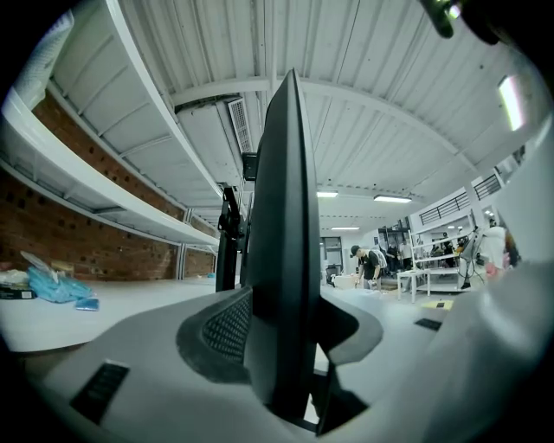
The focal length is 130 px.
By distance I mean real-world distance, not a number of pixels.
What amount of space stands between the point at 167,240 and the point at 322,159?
250.7 centimetres

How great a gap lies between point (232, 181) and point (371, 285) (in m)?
3.31

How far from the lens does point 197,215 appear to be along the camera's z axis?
173.8 centimetres

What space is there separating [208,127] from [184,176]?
0.74 meters

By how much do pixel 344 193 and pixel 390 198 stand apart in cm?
111.3

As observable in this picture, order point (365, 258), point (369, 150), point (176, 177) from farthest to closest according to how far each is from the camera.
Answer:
point (365, 258), point (369, 150), point (176, 177)

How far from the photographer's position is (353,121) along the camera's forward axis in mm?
1320

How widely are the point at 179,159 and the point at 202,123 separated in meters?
0.78

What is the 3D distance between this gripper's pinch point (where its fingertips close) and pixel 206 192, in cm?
124.1

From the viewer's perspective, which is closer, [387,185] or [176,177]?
[176,177]

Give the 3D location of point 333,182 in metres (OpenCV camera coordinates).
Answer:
(1.257, -0.879, 2.676)

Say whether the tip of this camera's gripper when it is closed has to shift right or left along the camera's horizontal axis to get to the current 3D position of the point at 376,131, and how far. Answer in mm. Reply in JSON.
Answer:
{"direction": "right", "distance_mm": 1430}

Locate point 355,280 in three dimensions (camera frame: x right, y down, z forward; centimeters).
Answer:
(221.1, 165.6, 316.6)

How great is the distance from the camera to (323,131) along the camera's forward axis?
1546mm

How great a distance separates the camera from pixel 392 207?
3669 millimetres

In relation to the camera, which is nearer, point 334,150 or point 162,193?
point 162,193

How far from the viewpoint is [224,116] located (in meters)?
1.10

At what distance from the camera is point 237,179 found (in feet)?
6.84

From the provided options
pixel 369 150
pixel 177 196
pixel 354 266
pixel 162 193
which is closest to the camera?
pixel 162 193

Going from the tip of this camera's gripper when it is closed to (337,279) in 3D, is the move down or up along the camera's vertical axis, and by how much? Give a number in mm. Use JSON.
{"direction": "down", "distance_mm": 1805}

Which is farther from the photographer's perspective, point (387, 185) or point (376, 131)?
point (387, 185)

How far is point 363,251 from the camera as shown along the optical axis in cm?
242.4

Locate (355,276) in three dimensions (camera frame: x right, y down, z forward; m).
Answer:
(2.244, 1.557, 3.240)

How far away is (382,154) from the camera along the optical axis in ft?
5.77

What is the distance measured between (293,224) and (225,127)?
1674mm

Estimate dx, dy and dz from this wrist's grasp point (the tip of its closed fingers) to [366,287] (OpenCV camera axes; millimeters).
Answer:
(1863, 1317, 2124)

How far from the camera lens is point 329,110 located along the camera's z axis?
48.40 inches
